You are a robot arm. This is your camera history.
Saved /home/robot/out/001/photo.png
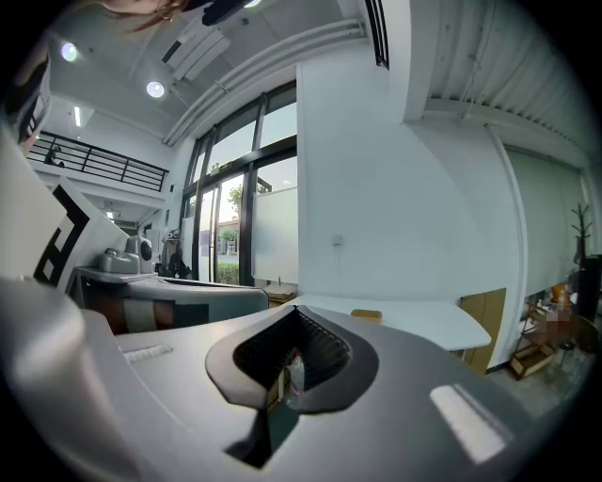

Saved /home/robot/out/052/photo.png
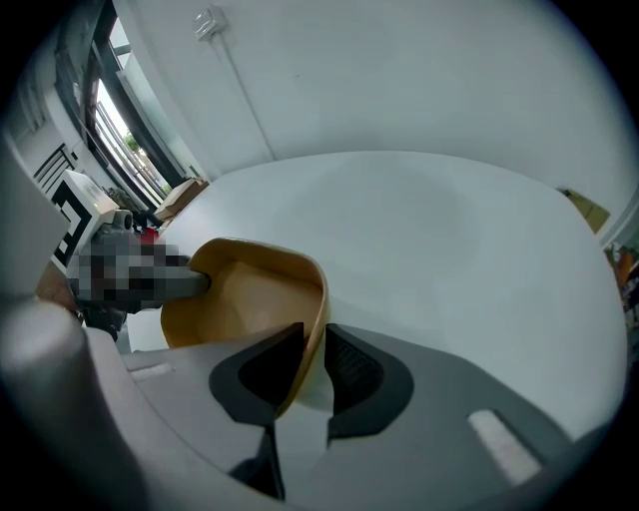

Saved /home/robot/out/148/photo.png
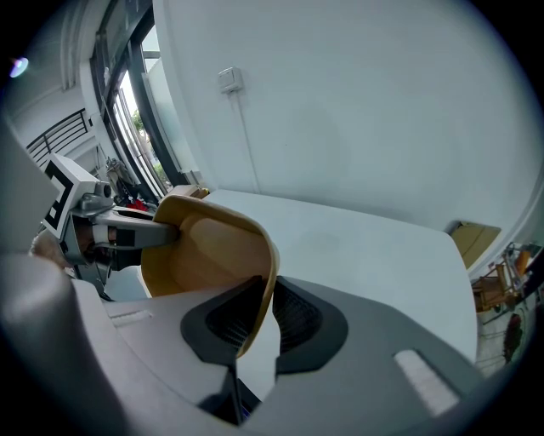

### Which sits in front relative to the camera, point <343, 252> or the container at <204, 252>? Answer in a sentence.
Point <343, 252> and the container at <204, 252> differ in depth, and the closer of them is the container at <204, 252>.

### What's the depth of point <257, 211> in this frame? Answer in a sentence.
In this image, the depth of point <257, 211> is roughly 1.7ft.

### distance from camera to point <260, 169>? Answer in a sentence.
The camera's distance to point <260, 169> comes out to 1.9ft.

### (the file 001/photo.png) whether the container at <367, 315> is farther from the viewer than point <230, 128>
No

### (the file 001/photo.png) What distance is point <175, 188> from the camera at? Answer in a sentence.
The range from the camera to point <175, 188> is 9.9ft.

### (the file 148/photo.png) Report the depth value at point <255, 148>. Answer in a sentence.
From where the picture was taken, point <255, 148> is about 1.7ft away.

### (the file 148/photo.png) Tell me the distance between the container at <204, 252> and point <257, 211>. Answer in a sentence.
The straight-line distance between the container at <204, 252> and point <257, 211> is 1.2ft.

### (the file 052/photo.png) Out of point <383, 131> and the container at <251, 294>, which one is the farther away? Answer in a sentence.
Between point <383, 131> and the container at <251, 294>, the more distant from the lens is point <383, 131>.

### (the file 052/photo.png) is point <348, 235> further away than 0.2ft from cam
Yes

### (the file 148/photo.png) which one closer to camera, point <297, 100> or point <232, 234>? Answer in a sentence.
When point <297, 100> and point <232, 234> are compared by distance to the camera, the closer is point <232, 234>.

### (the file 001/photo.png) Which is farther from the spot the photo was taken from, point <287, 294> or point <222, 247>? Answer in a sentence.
Of the pair point <287, 294> and point <222, 247>, the one farther out is point <222, 247>.

